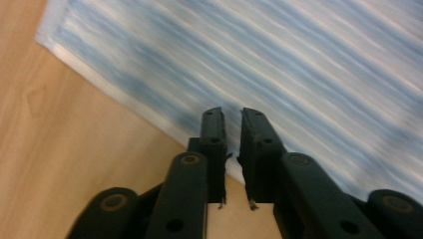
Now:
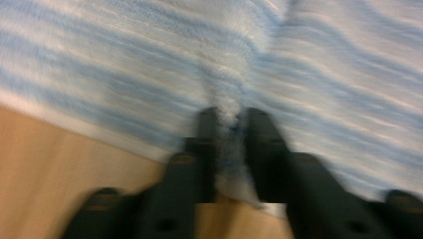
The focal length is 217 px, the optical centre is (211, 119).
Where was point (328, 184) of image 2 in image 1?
on the gripper
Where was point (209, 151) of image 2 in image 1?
on the gripper
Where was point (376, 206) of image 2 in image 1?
on the gripper
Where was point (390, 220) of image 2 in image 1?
on the gripper
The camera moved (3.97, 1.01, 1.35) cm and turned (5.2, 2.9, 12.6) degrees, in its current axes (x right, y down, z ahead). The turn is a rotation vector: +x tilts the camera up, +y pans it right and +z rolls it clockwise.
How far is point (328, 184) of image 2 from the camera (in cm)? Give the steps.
Same point in image 1: it moves with the camera, so can't triangulate
Depth ≈ 5.9 cm
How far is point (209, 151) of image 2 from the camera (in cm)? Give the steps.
Same point in image 1: it moves with the camera, so can't triangulate
Depth ≈ 7.7 cm
